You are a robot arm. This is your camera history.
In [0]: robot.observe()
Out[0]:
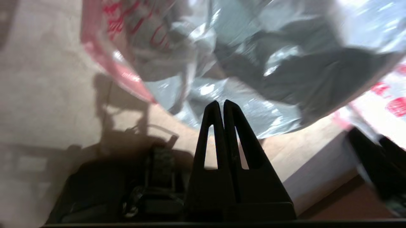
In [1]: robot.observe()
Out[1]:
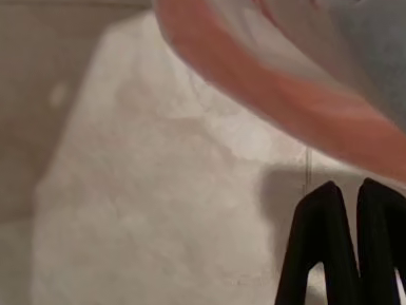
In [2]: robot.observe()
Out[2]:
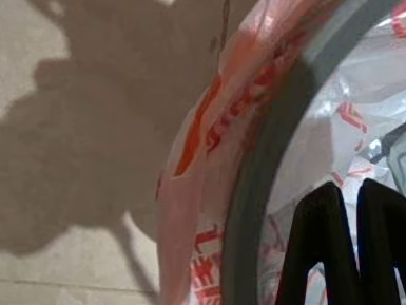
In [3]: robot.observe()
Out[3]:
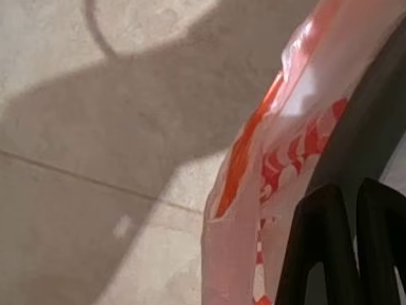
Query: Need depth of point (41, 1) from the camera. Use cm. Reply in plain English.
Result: The distance from the camera to point (41, 1) is 48.4 centimeters.
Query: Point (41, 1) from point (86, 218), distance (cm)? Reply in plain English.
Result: The direct distance between point (41, 1) and point (86, 218) works out to 15.3 centimeters.
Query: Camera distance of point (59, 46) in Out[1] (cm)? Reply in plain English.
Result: The camera's distance to point (59, 46) in Out[1] comes out to 48.9 centimeters.
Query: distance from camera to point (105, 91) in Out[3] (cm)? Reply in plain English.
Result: The depth of point (105, 91) in Out[3] is 48.3 centimeters.
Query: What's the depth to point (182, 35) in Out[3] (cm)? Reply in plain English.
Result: The camera's distance to point (182, 35) in Out[3] comes out to 45.4 centimeters.
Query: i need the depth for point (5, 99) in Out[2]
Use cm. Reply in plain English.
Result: Point (5, 99) in Out[2] sits 53.4 centimeters from the camera.
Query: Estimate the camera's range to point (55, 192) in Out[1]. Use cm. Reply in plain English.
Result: Point (55, 192) in Out[1] lies at roughly 55.0 centimeters from the camera.
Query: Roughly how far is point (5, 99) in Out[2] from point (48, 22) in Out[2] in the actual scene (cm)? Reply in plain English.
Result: The Euclidean distance from point (5, 99) in Out[2] to point (48, 22) in Out[2] measures 6.5 centimeters.
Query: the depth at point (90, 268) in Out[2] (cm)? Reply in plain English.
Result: Point (90, 268) in Out[2] appears at a camera distance of 54.4 centimeters.
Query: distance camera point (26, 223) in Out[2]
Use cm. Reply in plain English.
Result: The distance between the lens and point (26, 223) in Out[2] is 54.3 centimeters.
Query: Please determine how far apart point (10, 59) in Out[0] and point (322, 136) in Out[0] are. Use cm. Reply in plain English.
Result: Measured point to point, point (10, 59) in Out[0] and point (322, 136) in Out[0] are 90.2 centimeters apart.
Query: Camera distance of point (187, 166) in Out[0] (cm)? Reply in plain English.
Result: Along the camera's viewing axis, point (187, 166) in Out[0] is 72.1 centimeters out.
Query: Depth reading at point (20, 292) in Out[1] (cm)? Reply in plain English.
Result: From the lens, point (20, 292) in Out[1] is about 61.3 centimeters away.
